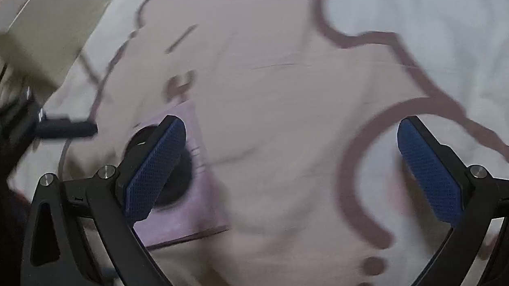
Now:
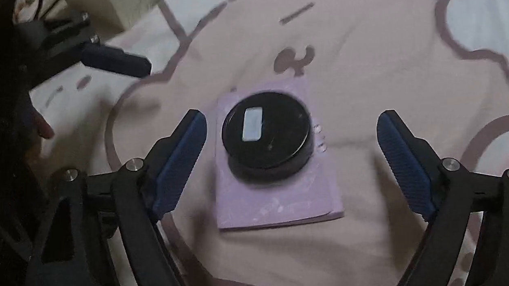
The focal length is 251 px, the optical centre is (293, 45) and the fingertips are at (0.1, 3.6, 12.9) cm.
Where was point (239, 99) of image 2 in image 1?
[134, 133]
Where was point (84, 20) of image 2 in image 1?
[28, 97]
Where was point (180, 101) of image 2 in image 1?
[101, 143]
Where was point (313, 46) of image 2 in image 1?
[194, 69]
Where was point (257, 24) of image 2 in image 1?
[150, 58]
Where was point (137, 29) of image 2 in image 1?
[66, 84]
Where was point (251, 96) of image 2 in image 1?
[142, 130]
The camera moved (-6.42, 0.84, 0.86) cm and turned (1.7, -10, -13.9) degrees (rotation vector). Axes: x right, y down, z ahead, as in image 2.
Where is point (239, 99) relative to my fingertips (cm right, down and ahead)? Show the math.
In image 1: (134, 133)
Lens distortion: too large to triangulate
Depth ≈ 16.5 cm
Right of the camera ≈ -3.7 cm
Down from the camera ≈ 3.6 cm
Offset = (right, down, depth) - fingertips = (-3.7, 3.6, 16.5) - (0.1, 3.6, 12.9) = (-3.8, 0.0, 3.6) cm
Between the fingers? no
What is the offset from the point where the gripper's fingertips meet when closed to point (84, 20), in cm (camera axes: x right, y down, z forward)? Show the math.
In image 1: (28, 97)
Lens distortion: too large to triangulate
Depth ≈ 14.5 cm
Right of the camera ≈ -16.4 cm
Down from the camera ≈ -2.0 cm
Offset = (right, down, depth) - fingertips = (-16.4, -2.0, 14.5) - (0.1, 3.6, 12.9) = (-16.5, -5.6, 1.6) cm
Between the fingers? no
